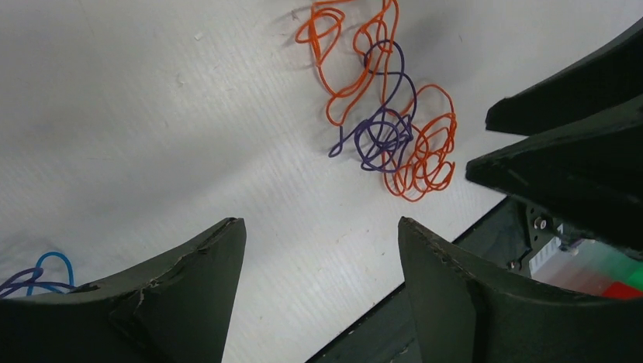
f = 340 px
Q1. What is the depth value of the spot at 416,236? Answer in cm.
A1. 11.7 cm

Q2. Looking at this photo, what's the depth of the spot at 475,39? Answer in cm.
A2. 27.3 cm

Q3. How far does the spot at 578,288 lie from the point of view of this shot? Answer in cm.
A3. 48.6 cm

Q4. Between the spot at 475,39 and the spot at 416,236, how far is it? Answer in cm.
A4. 22.8 cm

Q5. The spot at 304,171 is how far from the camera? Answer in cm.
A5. 23.2 cm

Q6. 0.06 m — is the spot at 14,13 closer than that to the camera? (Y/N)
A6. N

